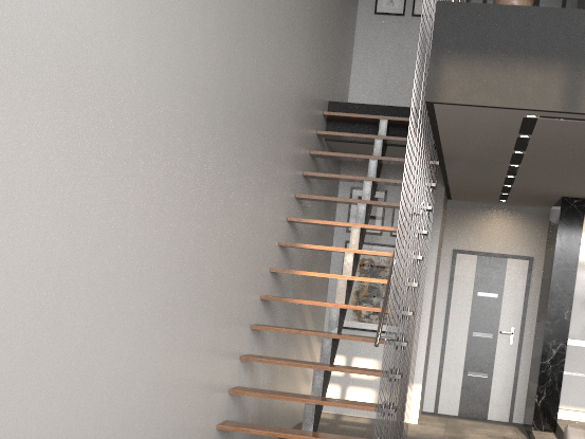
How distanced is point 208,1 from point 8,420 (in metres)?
2.83

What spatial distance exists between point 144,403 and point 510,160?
14.0 ft

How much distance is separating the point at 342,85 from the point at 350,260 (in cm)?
313

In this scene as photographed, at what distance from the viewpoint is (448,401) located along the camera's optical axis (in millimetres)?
11319

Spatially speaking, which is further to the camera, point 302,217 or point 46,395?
point 302,217

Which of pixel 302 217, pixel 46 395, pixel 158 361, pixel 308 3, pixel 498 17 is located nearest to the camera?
pixel 46 395

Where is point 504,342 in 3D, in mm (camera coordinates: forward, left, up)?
(11254, -2606, -1497)

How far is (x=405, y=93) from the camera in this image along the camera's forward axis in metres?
10.6

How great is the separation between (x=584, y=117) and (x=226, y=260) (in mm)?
2413

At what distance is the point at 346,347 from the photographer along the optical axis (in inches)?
411

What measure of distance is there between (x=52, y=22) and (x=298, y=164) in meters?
4.79

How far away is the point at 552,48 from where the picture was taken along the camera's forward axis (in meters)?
5.75

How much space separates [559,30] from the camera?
18.9ft

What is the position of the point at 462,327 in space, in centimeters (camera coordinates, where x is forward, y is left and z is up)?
(1136, -211, -133)

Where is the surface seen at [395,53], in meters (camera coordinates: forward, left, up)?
(10.61, -1.13, 1.79)

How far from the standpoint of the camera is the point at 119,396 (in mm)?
4382

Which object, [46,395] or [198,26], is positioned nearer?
[46,395]

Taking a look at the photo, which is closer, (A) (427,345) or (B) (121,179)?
(B) (121,179)

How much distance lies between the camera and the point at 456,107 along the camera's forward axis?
5.94 metres

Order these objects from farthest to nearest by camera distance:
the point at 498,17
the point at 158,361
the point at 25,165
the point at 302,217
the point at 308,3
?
the point at 302,217
the point at 308,3
the point at 498,17
the point at 158,361
the point at 25,165

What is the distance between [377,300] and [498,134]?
13.1 ft

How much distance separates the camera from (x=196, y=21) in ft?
16.9

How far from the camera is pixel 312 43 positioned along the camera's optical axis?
27.4ft
